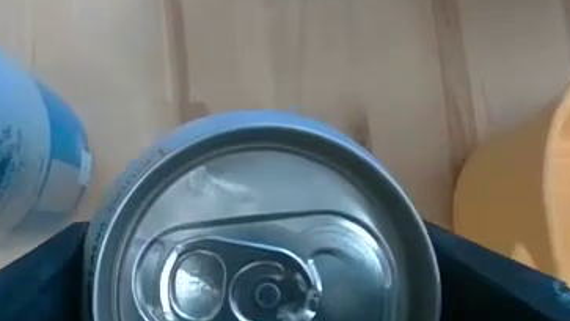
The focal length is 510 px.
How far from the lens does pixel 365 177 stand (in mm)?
85

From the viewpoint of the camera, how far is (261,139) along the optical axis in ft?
0.272

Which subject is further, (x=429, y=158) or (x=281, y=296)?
(x=429, y=158)

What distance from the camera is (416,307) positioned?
0.281 ft

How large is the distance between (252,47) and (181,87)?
0.033 m

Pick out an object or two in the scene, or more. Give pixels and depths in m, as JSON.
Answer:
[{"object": "pale blue soda can", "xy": [259, 295], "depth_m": 0.081}]

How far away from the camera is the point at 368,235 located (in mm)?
85

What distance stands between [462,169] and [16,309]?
0.596ft

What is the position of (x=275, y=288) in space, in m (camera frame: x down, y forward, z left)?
(0.020, 0.082, 0.002)

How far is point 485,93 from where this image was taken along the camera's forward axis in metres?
0.222

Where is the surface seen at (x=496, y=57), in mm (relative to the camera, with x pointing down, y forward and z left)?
(-43, 225, -87)

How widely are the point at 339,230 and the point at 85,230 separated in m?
0.048

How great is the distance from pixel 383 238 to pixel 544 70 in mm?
175

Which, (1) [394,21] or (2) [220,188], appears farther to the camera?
(1) [394,21]

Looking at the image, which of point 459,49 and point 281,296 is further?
point 459,49

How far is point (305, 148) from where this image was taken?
0.084 meters

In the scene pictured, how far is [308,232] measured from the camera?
0.084 m

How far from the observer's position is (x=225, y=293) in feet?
0.263
